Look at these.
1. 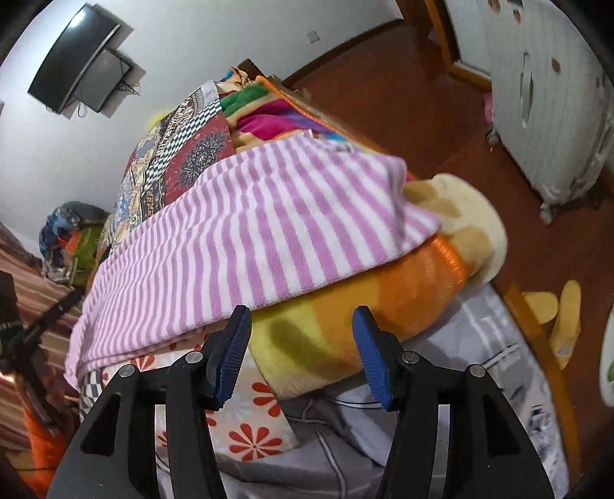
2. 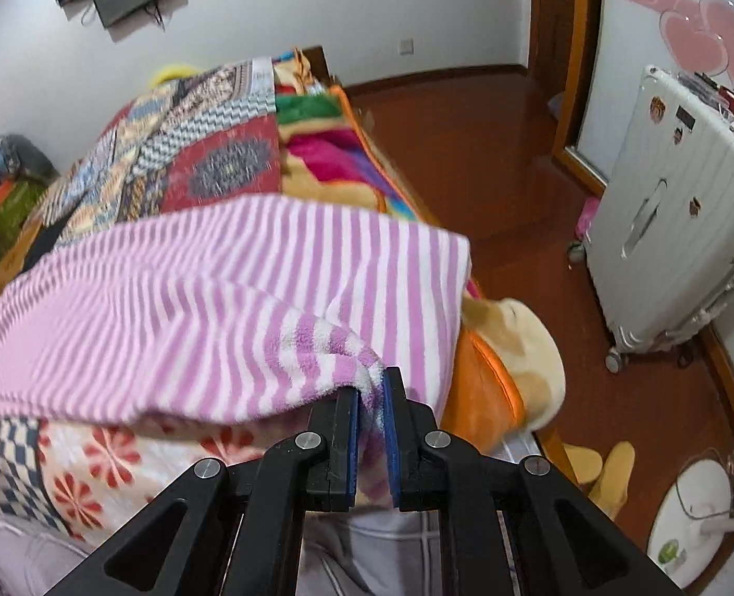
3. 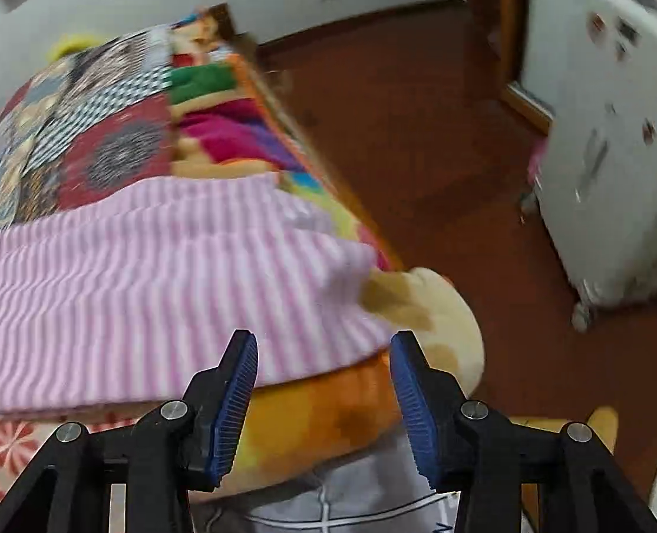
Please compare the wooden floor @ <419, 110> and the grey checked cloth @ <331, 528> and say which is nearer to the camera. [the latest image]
the grey checked cloth

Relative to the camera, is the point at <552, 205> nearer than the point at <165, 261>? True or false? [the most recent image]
false

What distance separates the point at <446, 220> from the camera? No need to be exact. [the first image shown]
Looks like 0.16m.

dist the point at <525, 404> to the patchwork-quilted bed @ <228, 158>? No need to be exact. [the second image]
That's roughly 0.42m.

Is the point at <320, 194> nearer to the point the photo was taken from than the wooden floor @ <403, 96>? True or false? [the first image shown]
true

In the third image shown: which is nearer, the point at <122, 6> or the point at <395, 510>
It's the point at <395, 510>.

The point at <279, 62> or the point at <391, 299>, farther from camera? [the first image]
I think the point at <279, 62>.

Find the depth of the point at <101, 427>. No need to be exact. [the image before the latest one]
About 0.13m from the camera.

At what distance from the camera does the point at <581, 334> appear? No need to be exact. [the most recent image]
It's roughly 0.65m from the lens.

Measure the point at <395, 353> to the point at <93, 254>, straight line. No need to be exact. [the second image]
roughly 0.31m

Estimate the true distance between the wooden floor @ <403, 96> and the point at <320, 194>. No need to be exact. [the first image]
Straight line: 1.09m.

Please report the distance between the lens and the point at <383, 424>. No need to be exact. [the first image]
0.14m from the camera.

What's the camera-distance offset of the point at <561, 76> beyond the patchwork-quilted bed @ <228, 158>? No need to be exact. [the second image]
0.88m.

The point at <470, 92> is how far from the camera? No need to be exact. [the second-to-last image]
Estimated at 1.44m.

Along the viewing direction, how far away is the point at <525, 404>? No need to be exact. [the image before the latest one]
The camera is 0.19m from the point at <525, 404>.

